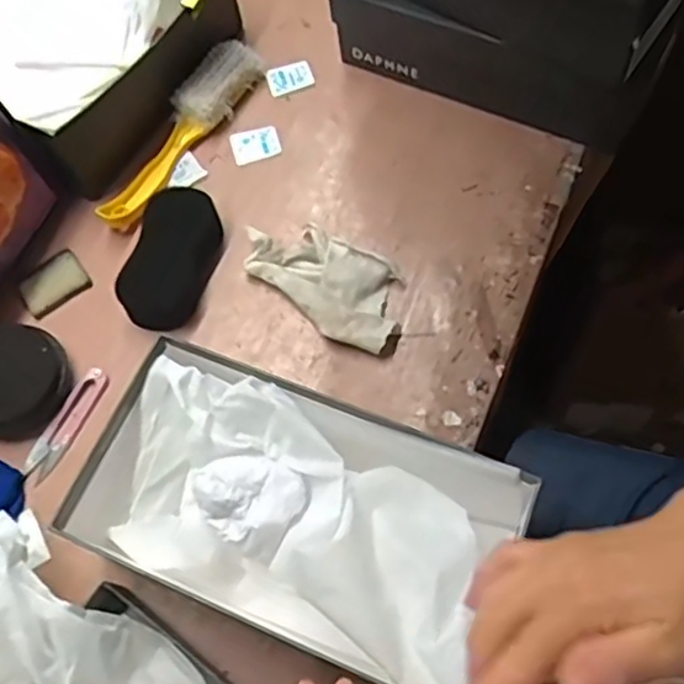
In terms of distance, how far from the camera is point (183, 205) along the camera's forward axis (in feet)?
2.183

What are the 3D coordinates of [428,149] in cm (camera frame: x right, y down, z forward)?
(8.5, -18.8, 71.8)

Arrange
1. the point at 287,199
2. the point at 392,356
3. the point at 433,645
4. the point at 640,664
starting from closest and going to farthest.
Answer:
the point at 640,664
the point at 433,645
the point at 392,356
the point at 287,199

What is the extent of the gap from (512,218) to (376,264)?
132mm

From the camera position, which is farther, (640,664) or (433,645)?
(433,645)

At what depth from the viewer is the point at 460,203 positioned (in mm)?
683

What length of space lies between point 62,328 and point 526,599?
48.3 centimetres

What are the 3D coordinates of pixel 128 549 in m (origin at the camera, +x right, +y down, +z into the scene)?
(-0.155, 0.151, 0.550)

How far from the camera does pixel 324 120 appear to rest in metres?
0.736

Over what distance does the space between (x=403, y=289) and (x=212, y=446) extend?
225 millimetres

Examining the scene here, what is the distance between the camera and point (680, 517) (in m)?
0.360

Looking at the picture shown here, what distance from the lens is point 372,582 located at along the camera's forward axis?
469 mm

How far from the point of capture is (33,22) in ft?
2.486

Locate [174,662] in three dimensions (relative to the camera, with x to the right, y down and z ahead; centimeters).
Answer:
(-11.9, 22.9, 54.0)

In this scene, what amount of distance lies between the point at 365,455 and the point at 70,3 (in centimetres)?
55.3

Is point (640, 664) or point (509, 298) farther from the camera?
point (509, 298)

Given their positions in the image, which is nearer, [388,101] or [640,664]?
[640,664]

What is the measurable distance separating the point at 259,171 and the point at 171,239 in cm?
11.9

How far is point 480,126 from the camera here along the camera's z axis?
0.720 m

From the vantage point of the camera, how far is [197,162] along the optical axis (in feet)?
2.366

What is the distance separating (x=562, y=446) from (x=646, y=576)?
0.286m

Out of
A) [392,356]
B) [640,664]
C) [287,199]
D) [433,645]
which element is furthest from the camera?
[287,199]

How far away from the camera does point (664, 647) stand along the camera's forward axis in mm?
314
